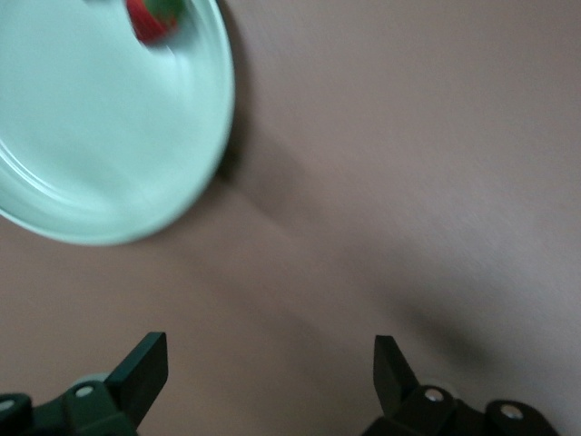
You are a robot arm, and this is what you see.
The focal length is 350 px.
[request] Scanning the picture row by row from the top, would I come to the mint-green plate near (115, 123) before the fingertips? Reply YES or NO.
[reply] YES
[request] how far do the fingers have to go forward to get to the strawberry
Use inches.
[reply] Roughly 1.3 inches
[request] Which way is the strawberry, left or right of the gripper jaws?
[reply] Left
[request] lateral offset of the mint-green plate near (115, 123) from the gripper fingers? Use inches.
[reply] Left by 4.1 inches
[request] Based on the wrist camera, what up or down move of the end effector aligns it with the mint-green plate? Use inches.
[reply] Up by 4.7 inches
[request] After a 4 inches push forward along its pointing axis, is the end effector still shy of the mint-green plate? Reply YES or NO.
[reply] NO
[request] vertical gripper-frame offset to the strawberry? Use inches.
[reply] Up by 6.6 inches
